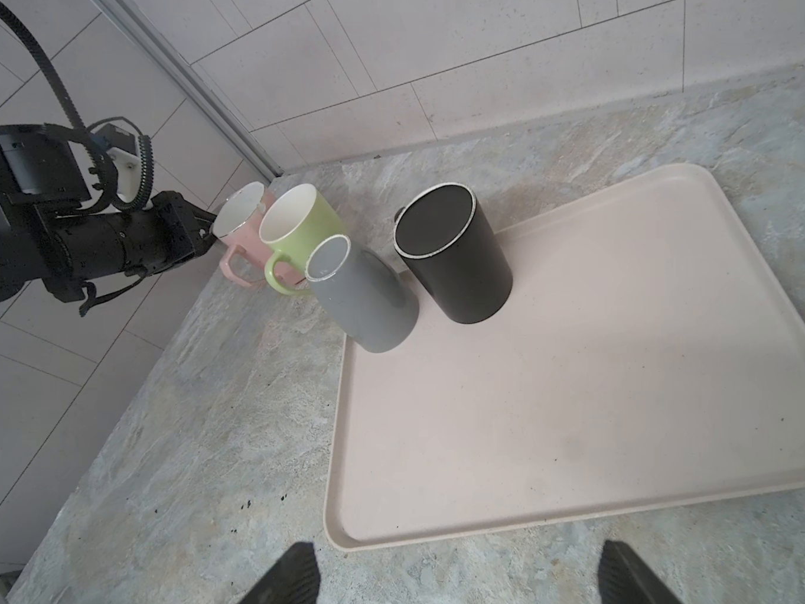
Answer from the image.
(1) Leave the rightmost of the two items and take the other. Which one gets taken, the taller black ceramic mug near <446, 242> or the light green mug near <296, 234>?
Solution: the light green mug
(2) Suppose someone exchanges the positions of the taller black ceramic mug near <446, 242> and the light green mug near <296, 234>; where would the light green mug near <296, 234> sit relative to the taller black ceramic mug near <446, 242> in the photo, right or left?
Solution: right
